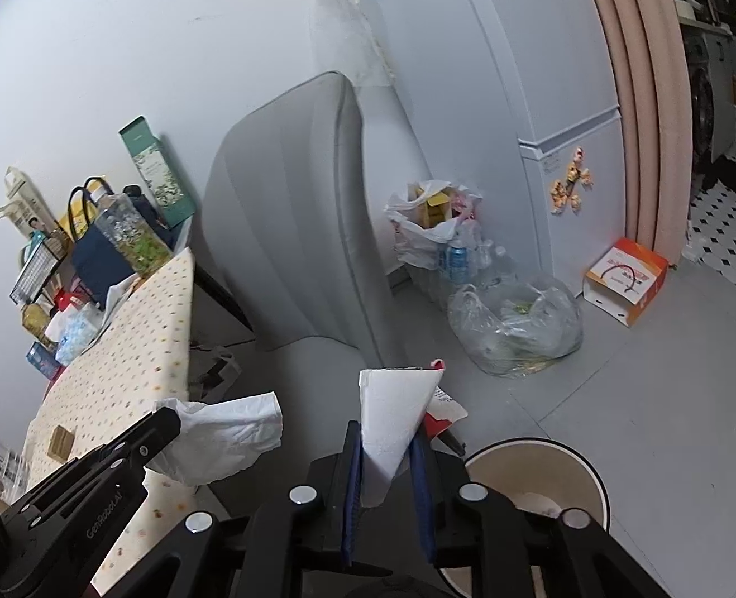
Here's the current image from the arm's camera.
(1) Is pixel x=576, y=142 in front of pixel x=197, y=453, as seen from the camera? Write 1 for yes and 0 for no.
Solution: 0
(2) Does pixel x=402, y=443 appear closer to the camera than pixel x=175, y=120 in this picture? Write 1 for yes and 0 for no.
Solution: 1
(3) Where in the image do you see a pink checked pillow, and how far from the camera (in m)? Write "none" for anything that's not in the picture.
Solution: none
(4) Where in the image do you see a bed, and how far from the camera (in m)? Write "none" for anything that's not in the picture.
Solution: none
